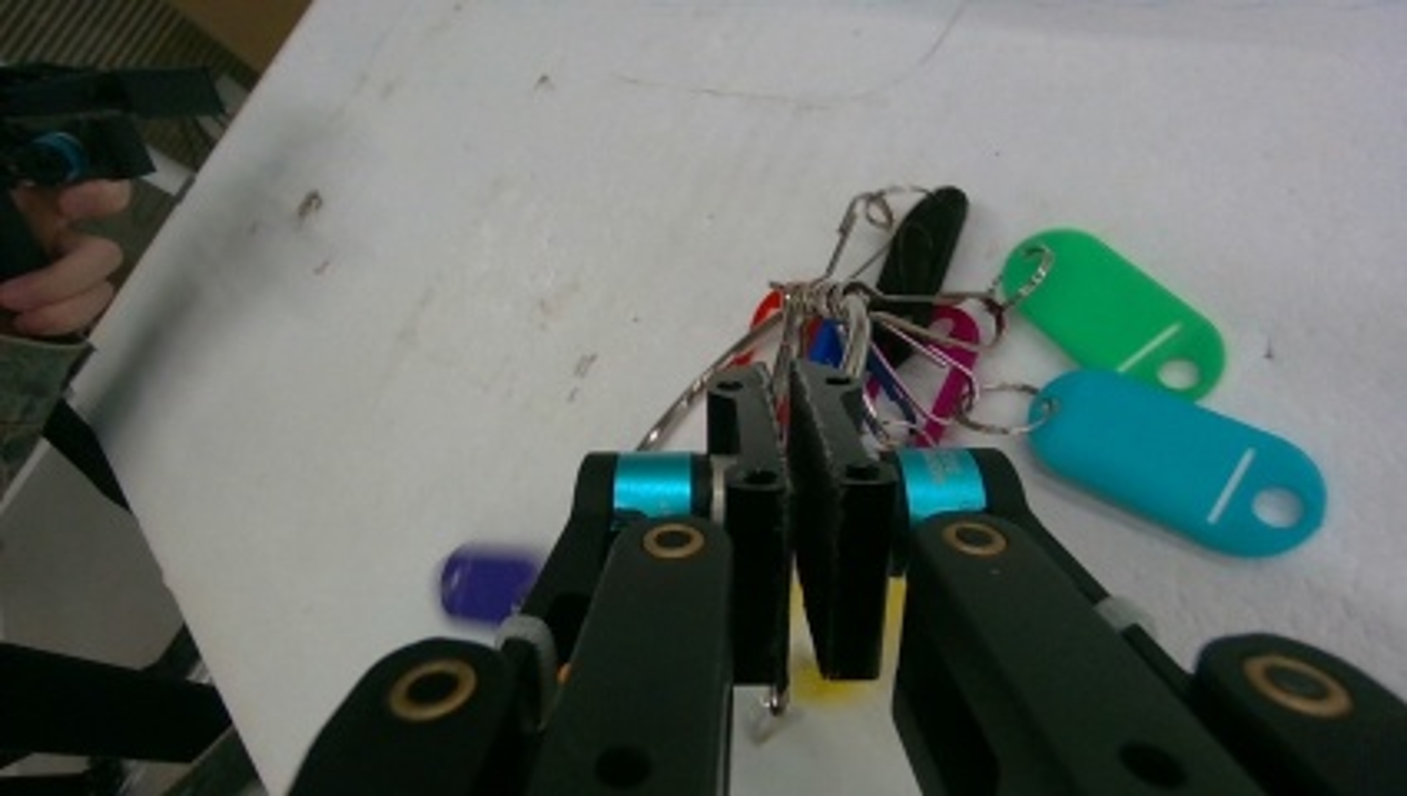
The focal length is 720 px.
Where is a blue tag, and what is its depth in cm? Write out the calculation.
Location: (1159, 456)
Edges: (1154, 518), (1199, 407)
Apparent size = sqrt((1199 - 1154)**2 + (518 - 407)**2) = 120 px
Physical size ~ 2.1 cm
Distance = focal length * physical size / apparent size = 720 * 2.1 / 120 = 12.6 cm
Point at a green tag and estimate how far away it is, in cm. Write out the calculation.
Location: (1110, 316)
Edges: (1016, 246), (1207, 389)
Apparent size = sqrt((1207 - 1016)**2 + (389 - 246)**2) = 239 px
Physical size ~ 4.6 cm
Distance = focal length * physical size / apparent size = 720 * 4.6 / 239 = 13.9 cm
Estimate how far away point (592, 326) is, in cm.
22.3
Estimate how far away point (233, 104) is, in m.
1.930
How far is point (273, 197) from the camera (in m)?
0.394
